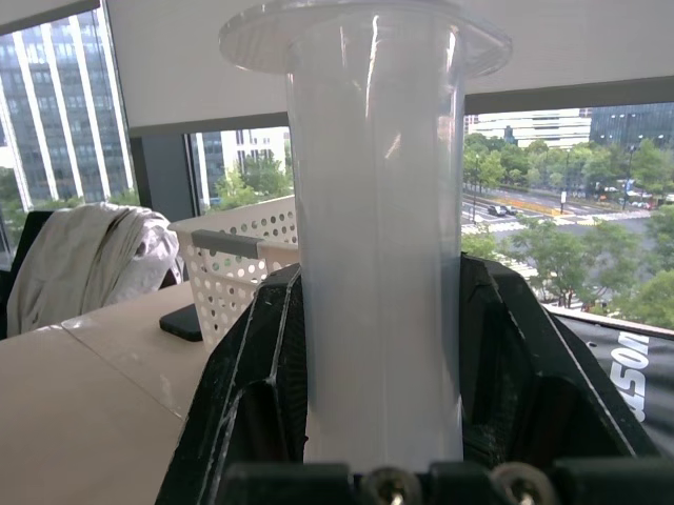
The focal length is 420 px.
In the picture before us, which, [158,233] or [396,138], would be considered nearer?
[396,138]

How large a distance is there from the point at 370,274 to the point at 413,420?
32 mm

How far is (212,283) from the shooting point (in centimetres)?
34.8

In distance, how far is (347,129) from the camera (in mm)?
76

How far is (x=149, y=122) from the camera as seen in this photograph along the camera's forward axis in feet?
3.181

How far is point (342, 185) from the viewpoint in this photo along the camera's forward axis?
7.8 cm

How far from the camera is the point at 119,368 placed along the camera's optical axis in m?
0.382

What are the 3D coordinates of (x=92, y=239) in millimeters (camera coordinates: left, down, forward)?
(494, -29, 852)

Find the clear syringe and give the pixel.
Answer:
(373, 210)

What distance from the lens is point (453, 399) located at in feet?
0.290

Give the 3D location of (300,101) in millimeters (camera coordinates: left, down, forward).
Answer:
(6, -30, 81)

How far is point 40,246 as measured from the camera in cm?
87.7

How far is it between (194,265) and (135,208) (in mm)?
607

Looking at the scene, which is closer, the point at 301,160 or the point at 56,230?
the point at 301,160

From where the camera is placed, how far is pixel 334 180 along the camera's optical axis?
0.257 feet

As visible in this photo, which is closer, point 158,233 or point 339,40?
point 339,40

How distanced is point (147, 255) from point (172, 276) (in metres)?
0.070

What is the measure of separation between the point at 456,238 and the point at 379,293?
2.0cm
